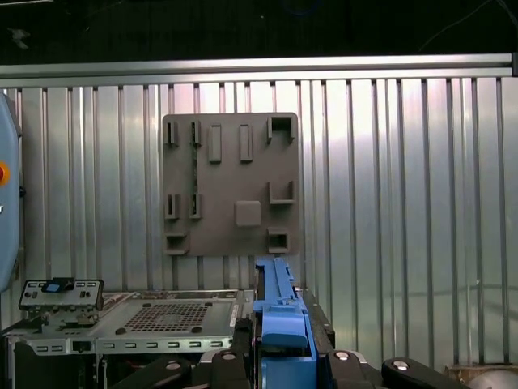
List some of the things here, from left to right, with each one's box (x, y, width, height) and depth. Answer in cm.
- gray plastic fixture plate: [163, 113, 136, 143]; 48.5 cm
- round metal object: [335, 352, 15, 9]; 11.0 cm
- round metal object: [393, 361, 17, 10]; 10.3 cm

